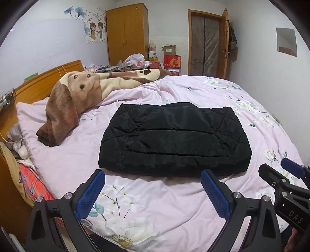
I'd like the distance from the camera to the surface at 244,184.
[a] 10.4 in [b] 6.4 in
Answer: [a] 10.4 in
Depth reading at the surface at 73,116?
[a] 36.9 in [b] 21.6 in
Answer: [b] 21.6 in
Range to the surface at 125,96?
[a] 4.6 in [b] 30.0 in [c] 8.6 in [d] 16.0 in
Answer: [b] 30.0 in
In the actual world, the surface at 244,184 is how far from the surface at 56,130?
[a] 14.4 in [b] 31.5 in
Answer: [b] 31.5 in
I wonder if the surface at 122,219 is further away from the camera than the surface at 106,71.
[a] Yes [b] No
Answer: [b] No
